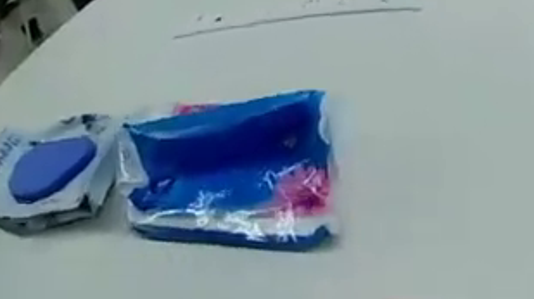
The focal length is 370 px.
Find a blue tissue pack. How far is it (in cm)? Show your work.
Position in the image: (234, 168)
Opposite edges: (224, 104), (227, 244)
Span in pixels = √((227 - 224)² + (244 - 104)²) = 140 px
Real span ≈ 7.9 cm
Depth = focal length · real span / span in pixels = 370 · 7.9 / 140 = 20.9 cm
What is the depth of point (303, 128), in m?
0.20
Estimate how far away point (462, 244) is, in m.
0.16
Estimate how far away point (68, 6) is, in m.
3.24
